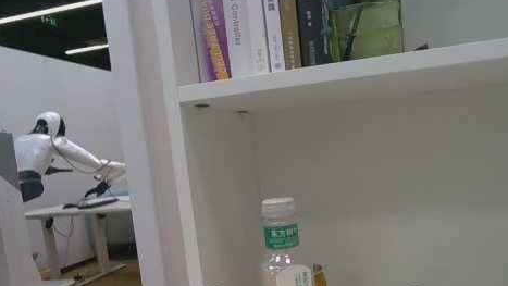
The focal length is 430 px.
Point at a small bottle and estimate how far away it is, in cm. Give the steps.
Location: (287, 275)
Endpoints: (260, 269), (308, 264)
Apparent size = sqrt((308 - 260)**2 + (269 - 264)**2) = 48 px
Physical size ~ 5.9 cm
Depth = focal length * physical size / apparent size = 430 * 5.9 / 48 = 52.9 cm
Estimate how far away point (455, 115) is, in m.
0.641
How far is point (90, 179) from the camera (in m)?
4.307
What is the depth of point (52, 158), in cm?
283.4
